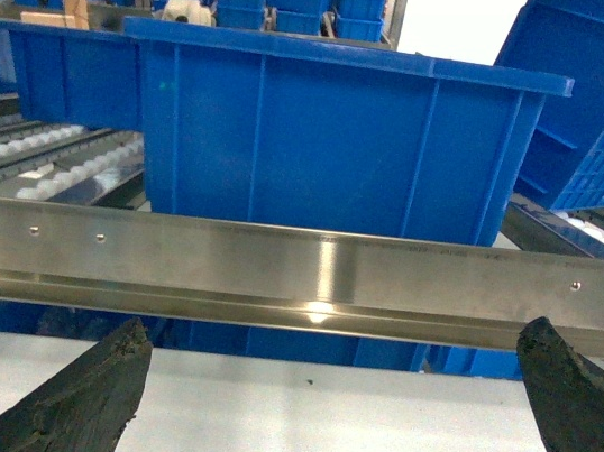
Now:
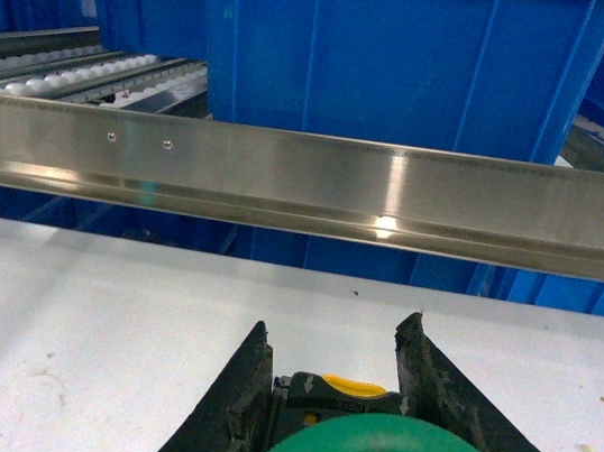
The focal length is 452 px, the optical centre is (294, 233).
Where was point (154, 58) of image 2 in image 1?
[81, 129]
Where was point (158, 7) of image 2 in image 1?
[86, 78]
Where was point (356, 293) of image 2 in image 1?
[311, 382]
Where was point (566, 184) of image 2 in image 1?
[510, 265]
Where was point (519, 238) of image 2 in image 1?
[470, 318]
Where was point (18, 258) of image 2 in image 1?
out of view
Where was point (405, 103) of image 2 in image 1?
[353, 190]
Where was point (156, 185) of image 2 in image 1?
[87, 281]
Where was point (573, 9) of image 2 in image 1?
[503, 105]
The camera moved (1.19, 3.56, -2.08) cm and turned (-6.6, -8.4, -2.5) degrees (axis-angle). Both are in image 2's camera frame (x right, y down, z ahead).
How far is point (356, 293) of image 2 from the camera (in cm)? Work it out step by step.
Same point in image 1: (311, 382)
Lens distortion: small
With the camera's turn undone = (311, 382) rotated by (6.6, 8.4, 2.5) degrees = (371, 330)
Disparity in y = 330 - 293 = 37 px
Pixels from centre = 330 - 233 = 97 px
Depth = (focal length × move down - pixels from centre × move ahead) / disparity = (452 × 3.56 - 97 × (-2.08)) / 37 = (1609.12 - (-201.76)) / 37 = 1810.88 / 37 = 48.9 cm
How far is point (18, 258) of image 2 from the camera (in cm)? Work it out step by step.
Same point in image 1: out of view, so can't triangulate
Depth by eye ≈ 51.1 cm
